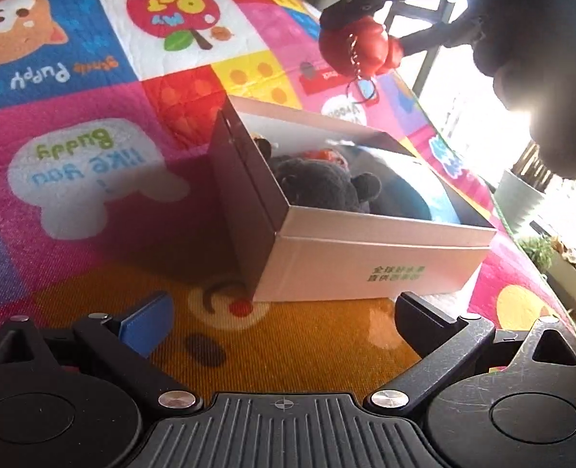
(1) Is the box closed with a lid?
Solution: No, it is open.
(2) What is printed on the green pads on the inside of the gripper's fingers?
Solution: The pads are blue, with no visible print.
(3) distance camera the box at (378, 270)
Solution: Approx. 229 millimeters.
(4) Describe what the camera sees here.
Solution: An open box holding a dark fuzzy toy and a few other items sits on a brightly patterned surface. A black robotic arm reaches in from the upper right near a round red object, and a black gripper with blue inner pads is at the bottom. A bright area with a plant is visible at the right.
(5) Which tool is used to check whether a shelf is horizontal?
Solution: A spirit level.
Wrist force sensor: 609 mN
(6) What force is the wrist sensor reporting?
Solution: The wrist sensor reports 609 mN.
(7) Of the point at (64, 323) and the dark plush toy at (320, 184), which one is farther from the camera?
Solution: The dark plush toy at (320, 184).
(8) For this image, determine the depth of the point at (425, 232).
Solution: Approx. 224 millimeters.
